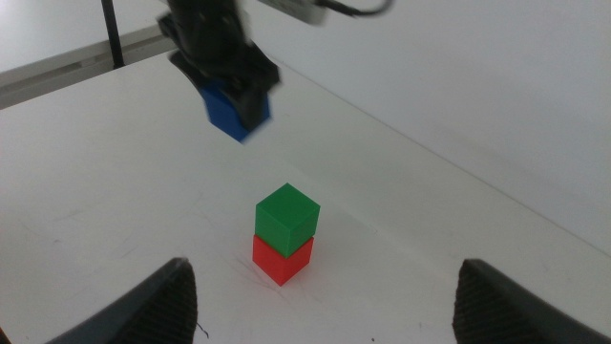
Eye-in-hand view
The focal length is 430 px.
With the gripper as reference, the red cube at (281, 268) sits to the left.
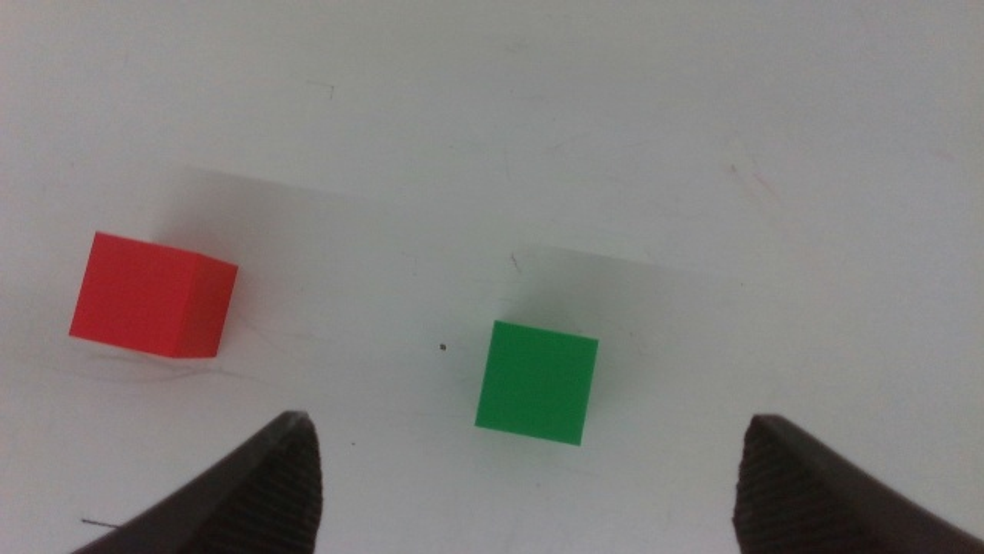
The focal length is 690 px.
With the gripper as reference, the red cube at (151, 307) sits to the left.
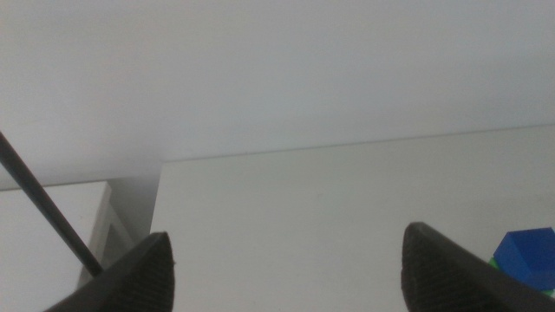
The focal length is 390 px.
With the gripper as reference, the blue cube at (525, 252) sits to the right.
